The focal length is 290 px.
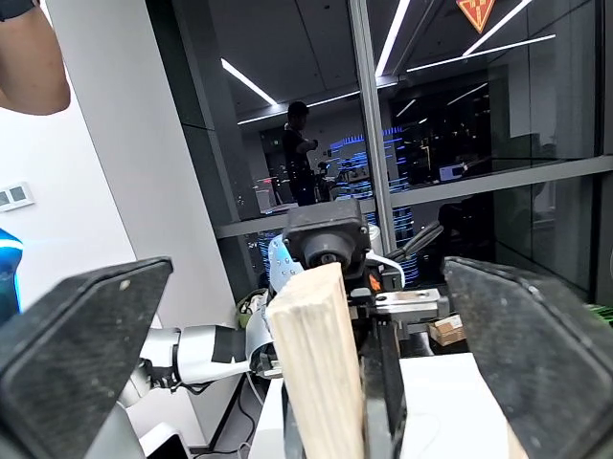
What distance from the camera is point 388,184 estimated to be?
148.5 cm

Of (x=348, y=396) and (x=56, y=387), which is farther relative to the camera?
(x=348, y=396)

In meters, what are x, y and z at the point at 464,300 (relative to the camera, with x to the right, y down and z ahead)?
(0.045, 0.016, 0.084)

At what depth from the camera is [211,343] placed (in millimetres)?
388

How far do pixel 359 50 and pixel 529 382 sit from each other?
5.325 ft

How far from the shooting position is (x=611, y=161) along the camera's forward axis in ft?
4.51

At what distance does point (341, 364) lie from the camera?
0.277 feet

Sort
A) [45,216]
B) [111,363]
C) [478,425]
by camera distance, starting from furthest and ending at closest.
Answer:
[45,216], [478,425], [111,363]

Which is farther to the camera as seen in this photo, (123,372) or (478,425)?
(478,425)

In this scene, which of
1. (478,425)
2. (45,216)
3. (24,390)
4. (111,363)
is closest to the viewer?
(24,390)

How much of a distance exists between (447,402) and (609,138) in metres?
1.67

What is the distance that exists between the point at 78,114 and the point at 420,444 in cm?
129.4

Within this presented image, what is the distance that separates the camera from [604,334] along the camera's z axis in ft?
0.16

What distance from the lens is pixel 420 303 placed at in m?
0.17

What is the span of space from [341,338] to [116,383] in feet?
0.19

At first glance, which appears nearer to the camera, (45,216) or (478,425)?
(478,425)

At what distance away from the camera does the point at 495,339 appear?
0.236 ft

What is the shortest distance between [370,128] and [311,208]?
1396 mm

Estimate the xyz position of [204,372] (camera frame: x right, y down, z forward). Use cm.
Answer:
(-13.3, 16.5, 37.9)

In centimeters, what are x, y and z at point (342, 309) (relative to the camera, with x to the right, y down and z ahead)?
(1.1, 2.0, 9.0)

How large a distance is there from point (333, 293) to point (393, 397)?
0.197 feet

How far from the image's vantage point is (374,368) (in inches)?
4.88

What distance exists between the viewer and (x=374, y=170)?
1468 millimetres
